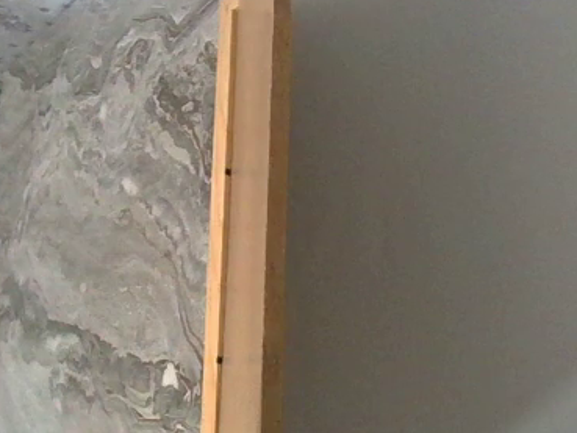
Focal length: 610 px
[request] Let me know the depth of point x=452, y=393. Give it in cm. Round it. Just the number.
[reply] 26
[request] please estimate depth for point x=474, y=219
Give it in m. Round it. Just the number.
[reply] 0.27
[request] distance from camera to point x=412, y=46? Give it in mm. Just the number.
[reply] 317
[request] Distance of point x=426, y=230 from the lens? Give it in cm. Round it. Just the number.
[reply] 29
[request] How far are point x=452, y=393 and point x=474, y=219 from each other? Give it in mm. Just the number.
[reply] 76
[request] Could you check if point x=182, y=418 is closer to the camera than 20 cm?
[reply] No
